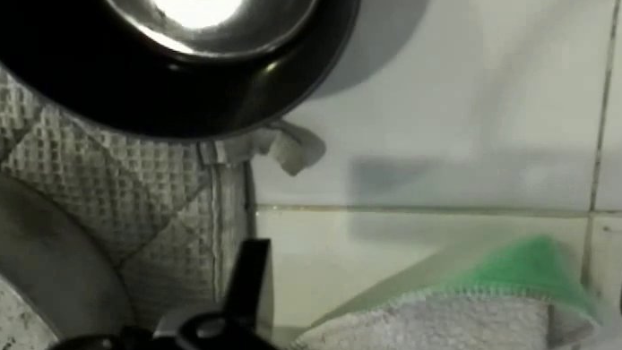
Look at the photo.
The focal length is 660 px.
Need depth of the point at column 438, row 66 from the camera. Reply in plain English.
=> Approximately 19.7cm.
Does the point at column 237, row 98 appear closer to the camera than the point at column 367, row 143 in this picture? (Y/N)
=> Y
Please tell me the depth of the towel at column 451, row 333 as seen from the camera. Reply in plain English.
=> About 19.6cm from the camera.
